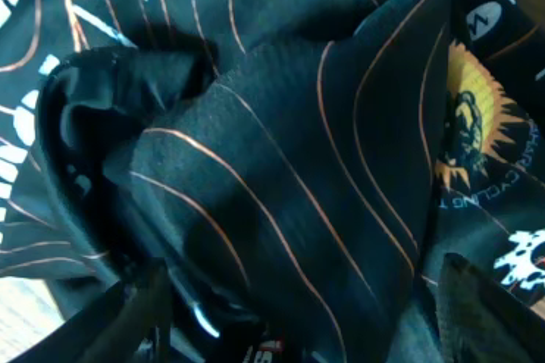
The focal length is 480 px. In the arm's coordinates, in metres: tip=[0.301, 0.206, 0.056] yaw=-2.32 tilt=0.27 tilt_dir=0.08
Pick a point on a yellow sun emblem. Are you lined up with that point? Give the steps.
Yellow sun emblem: pixel (479, 106)
Where the gripper would land: (309, 269)
Gap right in the image ≈ 0.037 m
Gap up in the image ≈ 0.033 m
Image right, in the arm's axes = (cos(yaw), sin(yaw)) = (cos(-2.32), sin(-2.32)) = (-0.681, -0.732)
Image up, in the arm's axes = (-sin(yaw), cos(yaw)) = (0.732, -0.681)
Move = gap right * image right + gap up * image up = 0.037 * (-0.681, -0.732) + 0.033 * (0.732, -0.681) = (-0.001, -0.050) m
New position = tip + move = (0.301, 0.206) + (-0.001, -0.050) = (0.300, 0.156) m
Distance to move = sqrt((-0.001)^2 + (-0.050)^2) = 0.050 m
Lined up (within 0.02 m)? 0.050 >= 0.02, so no
